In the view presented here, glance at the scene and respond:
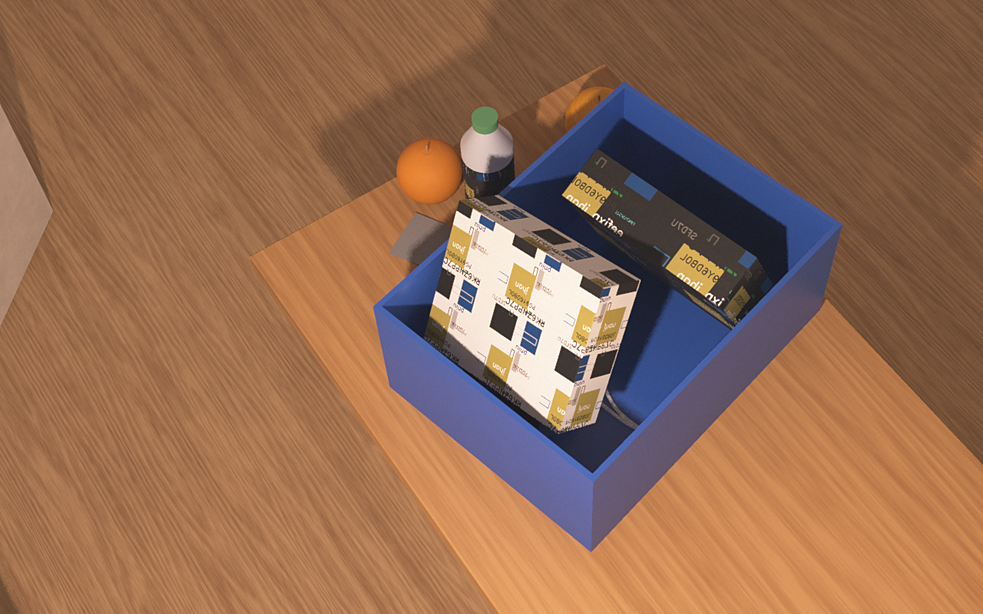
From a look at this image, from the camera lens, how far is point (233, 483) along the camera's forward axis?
2.395m

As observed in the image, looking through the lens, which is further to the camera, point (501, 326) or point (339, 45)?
point (339, 45)

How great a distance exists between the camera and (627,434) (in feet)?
5.405

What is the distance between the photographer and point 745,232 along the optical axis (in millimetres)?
1716

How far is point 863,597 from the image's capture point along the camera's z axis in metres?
1.539

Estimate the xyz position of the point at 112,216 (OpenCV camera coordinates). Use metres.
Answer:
(-0.677, -0.161, 2.687)

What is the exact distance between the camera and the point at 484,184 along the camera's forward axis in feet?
5.745

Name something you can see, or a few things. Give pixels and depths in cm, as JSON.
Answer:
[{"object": "tile", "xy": [420, 239], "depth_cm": 179.8}]

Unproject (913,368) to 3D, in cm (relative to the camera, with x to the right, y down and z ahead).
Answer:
(68.8, 10.1, 245.1)

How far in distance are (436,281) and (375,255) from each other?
196 millimetres

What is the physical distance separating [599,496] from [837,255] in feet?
4.027

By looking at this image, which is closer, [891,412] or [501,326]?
[501,326]

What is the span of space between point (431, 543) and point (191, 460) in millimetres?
419

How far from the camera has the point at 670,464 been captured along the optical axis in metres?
1.616

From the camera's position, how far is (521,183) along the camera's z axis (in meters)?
1.635

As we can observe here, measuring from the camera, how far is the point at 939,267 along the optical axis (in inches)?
100.48
